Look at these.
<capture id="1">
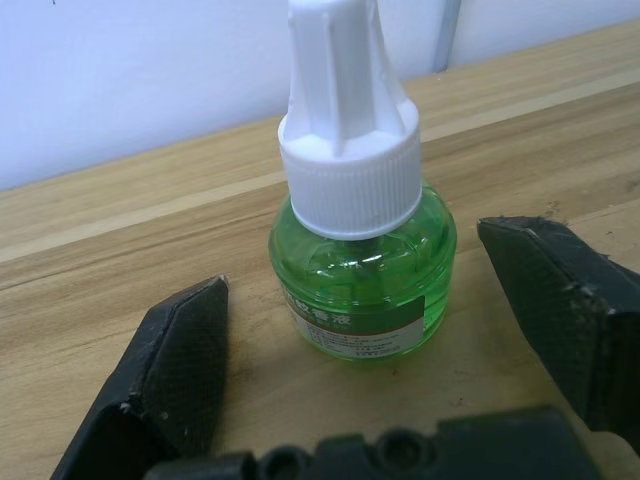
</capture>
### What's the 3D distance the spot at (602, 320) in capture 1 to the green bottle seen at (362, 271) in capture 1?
Approx. 40 mm.

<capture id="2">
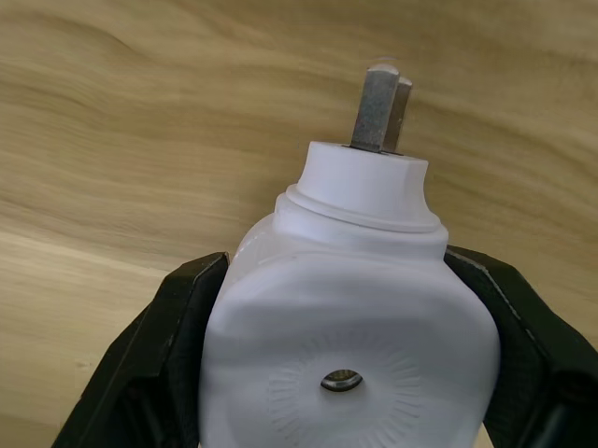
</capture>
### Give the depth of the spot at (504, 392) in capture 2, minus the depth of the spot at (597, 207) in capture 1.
-61 mm.

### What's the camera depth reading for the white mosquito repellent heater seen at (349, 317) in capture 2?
Approx. 65 mm.

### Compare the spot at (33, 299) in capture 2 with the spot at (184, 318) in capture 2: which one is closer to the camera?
The spot at (184, 318) in capture 2.

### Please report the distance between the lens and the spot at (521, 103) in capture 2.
Approx. 108 mm.

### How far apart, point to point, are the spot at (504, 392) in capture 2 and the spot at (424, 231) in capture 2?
Approx. 32 mm.

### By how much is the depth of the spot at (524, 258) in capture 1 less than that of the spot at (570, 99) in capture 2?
29 mm.

